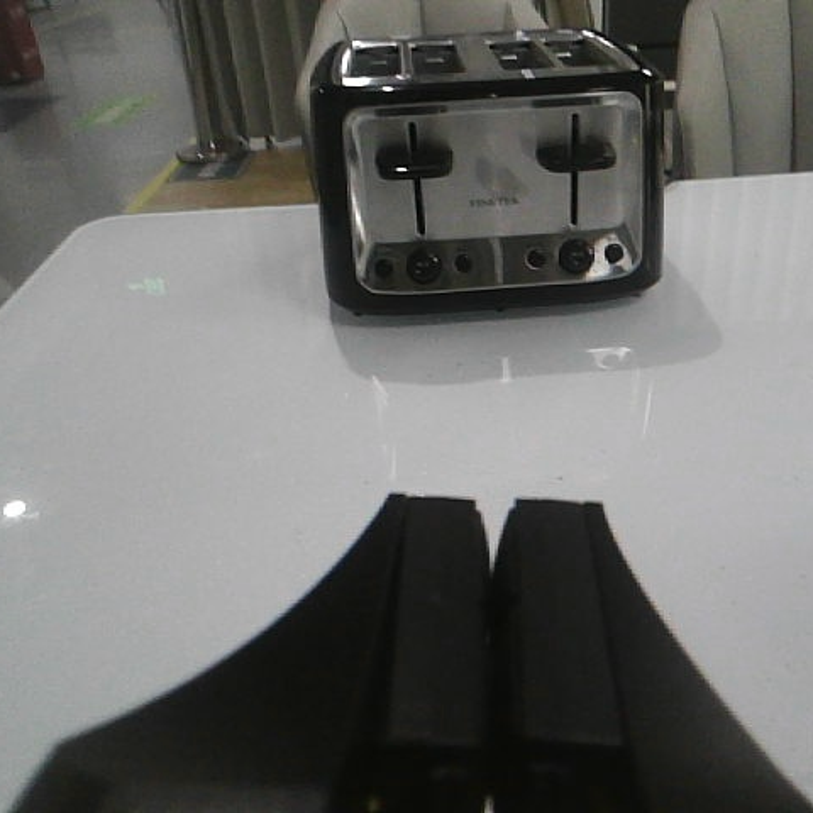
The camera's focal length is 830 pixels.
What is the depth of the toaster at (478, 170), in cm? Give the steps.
Actual span ≈ 25.5 cm
Opposite edges: (313, 180), (661, 161)
Apparent span = sqrt((661 - 313)^2 + (180 - 161)^2) = 349 px
Distance from the camera = focal length * actual span / apparent span = 830 * 25.5 / 349 = 60.6 cm
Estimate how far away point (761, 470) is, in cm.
46.9
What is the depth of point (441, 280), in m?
0.624
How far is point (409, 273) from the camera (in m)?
0.622
